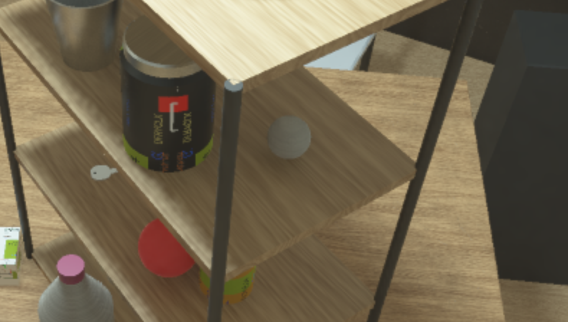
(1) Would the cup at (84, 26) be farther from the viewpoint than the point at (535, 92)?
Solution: No.
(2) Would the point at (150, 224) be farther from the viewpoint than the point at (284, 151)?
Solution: Yes.
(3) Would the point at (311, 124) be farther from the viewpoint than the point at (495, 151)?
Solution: No.
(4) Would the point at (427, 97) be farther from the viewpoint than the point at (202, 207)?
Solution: Yes.
